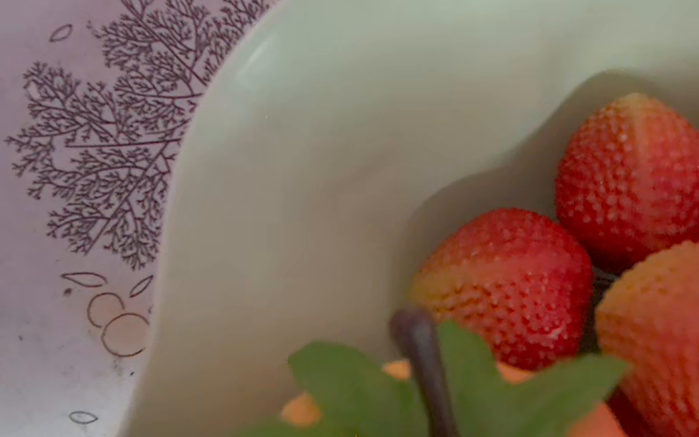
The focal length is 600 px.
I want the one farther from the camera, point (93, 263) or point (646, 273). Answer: point (93, 263)
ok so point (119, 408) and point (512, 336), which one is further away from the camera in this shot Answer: point (119, 408)
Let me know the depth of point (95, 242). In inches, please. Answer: roughly 6.0 inches
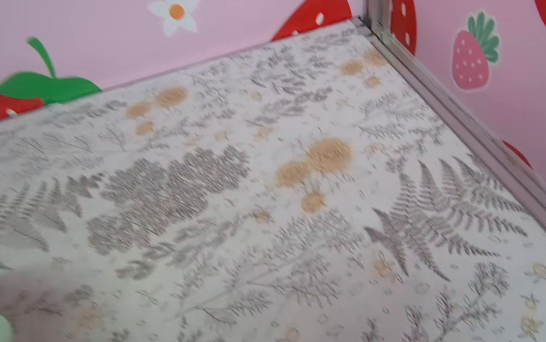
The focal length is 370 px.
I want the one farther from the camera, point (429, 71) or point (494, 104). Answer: point (429, 71)
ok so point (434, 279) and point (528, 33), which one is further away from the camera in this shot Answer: point (528, 33)
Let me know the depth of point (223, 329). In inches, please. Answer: roughly 10.2 inches
